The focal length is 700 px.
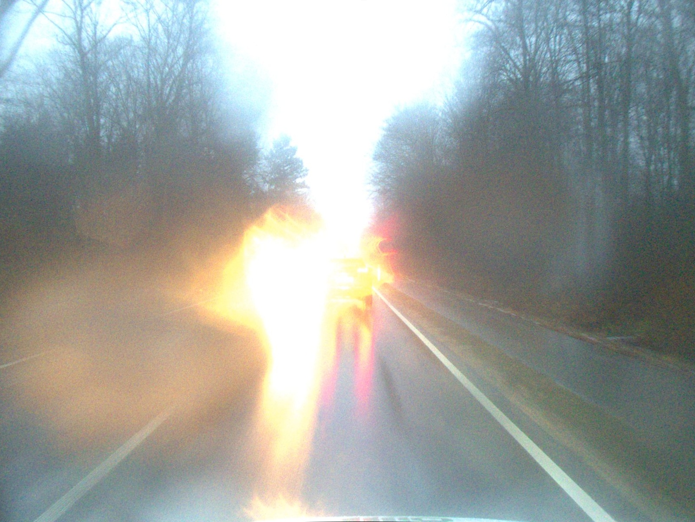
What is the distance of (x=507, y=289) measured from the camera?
1367 inches

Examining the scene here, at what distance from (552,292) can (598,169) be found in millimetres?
8476

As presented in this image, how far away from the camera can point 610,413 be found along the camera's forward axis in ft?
24.3

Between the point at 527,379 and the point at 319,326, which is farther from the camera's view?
the point at 319,326

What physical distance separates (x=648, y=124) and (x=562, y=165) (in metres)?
6.31

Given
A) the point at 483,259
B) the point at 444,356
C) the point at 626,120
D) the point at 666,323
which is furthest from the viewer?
the point at 483,259

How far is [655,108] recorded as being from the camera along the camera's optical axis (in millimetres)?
25396

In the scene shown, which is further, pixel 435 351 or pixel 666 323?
pixel 666 323

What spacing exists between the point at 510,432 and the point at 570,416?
42.6 inches

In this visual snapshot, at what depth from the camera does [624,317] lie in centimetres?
2186

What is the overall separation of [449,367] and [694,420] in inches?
151

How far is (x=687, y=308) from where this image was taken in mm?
17519

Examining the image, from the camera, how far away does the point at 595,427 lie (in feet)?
22.0

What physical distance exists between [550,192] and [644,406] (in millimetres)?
23876

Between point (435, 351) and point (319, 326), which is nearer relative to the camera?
point (435, 351)

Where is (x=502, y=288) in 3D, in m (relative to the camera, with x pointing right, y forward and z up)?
(8.46, 38.02, -1.40)

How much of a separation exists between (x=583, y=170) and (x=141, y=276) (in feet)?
84.4

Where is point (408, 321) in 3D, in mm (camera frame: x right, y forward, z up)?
(1507, 17234, -1409)

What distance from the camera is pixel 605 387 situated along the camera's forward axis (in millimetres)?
8783

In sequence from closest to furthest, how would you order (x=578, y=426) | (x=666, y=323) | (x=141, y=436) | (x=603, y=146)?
(x=141, y=436) < (x=578, y=426) < (x=666, y=323) < (x=603, y=146)

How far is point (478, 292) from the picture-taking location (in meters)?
42.3

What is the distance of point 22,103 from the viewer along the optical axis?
26.4 metres

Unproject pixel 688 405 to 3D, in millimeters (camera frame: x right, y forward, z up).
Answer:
(3846, 7838, -1553)
